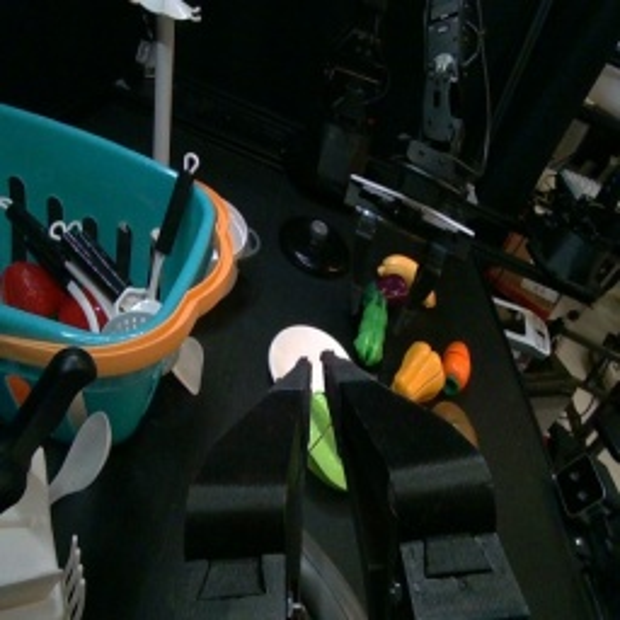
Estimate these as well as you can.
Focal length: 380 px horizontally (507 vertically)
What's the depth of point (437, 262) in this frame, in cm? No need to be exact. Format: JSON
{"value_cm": 41}
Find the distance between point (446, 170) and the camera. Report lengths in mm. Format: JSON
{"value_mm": 399}
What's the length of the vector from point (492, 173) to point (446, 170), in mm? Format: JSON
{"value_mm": 571}
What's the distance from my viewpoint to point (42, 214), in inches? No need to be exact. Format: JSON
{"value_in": 15}
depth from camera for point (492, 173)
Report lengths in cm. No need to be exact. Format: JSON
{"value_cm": 88}
